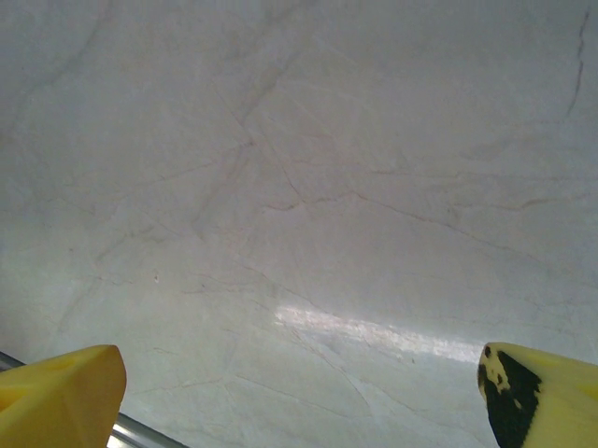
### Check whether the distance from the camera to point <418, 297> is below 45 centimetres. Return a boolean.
true

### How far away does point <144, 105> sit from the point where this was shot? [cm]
The depth is 31 centimetres.

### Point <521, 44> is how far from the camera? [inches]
It's about 7 inches away.

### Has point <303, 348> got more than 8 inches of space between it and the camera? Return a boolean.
true

